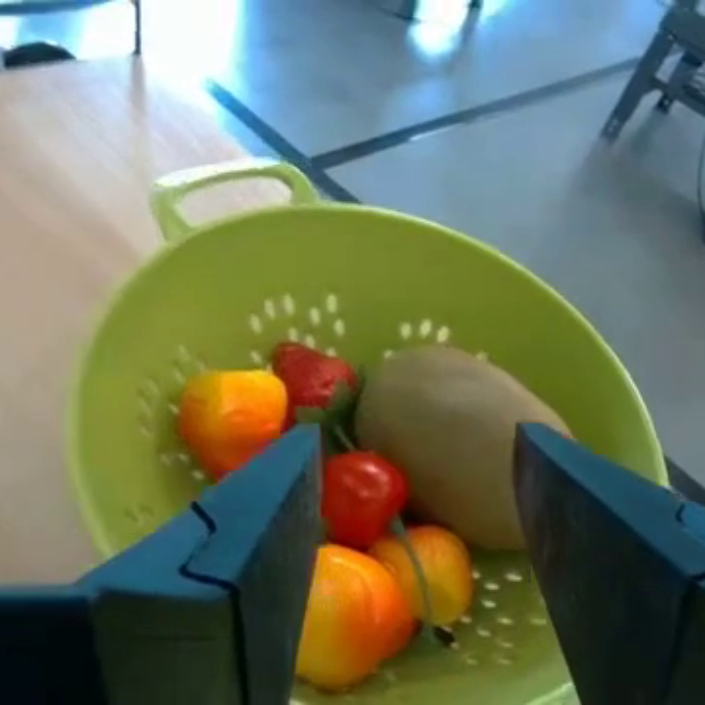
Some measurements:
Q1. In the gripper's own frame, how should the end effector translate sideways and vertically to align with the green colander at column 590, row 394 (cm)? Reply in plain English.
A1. The in-plane displacement from the gripper axis to the green colander at column 590, row 394 amounts to 5.7 centimetres right and 2.6 centimetres down.

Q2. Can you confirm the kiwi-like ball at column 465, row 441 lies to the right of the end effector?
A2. yes

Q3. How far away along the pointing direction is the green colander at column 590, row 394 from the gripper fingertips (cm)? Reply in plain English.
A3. The forward offset of the green colander at column 590, row 394 from the gripper's fingertips along the tool axis is 8.1 centimetres.

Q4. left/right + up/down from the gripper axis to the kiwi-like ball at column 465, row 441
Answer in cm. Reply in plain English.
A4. In the end effector's frame, pointing the fingers straight at the kiwi-like ball at column 465, row 441 calls for a shift of 1.5 centimetres right and 2.7 centimetres down.

